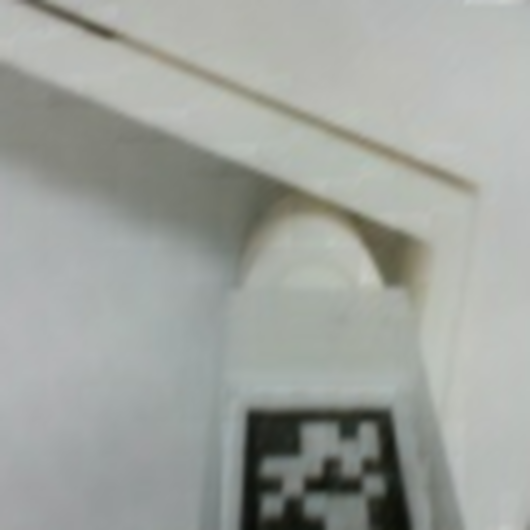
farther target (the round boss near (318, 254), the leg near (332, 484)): the round boss
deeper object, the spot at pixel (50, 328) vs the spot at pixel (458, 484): the spot at pixel (50, 328)
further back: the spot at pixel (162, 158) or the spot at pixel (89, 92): the spot at pixel (162, 158)
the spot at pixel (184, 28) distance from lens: 12.5 cm
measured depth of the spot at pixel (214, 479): 7.8 cm
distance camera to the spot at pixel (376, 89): 12.6 cm
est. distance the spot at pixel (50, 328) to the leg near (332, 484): 9.8 cm
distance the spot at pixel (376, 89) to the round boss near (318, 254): 2.0 cm
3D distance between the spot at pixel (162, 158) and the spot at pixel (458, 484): 7.4 cm
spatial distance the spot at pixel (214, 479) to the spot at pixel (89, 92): 6.2 cm
